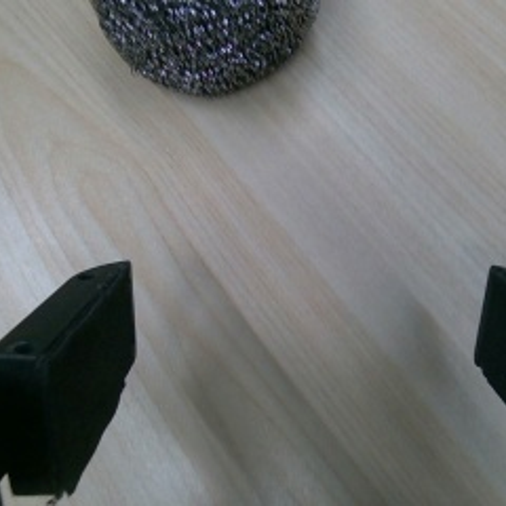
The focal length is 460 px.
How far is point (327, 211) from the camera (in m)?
0.13
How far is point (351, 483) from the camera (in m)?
0.11
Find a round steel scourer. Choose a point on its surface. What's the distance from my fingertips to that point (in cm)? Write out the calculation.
Where the fingertips would meet: at (296, 279), depth ≈ 11.2 cm
Round steel scourer: at (203, 47), depth ≈ 11.3 cm
Forward = object depth - fingertip depth = 11.3 - 11.2 = 0.1 cm
Right of the fingertips ≈ -2.3 cm
Down from the fingertips ≈ -5.7 cm
Distance = sqrt(forward^2 + right^2 + down^2) = sqrt(0.1^2 + (-2.3)^2 + (-5.7)^2) = 6.1 cm
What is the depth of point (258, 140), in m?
0.13
